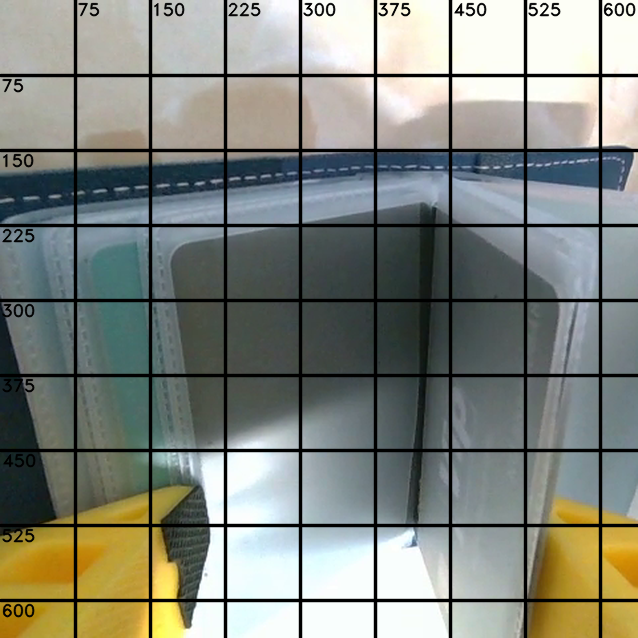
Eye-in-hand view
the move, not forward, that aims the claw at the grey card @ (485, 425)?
right: 0.8 inches, then up: 0.8 inches
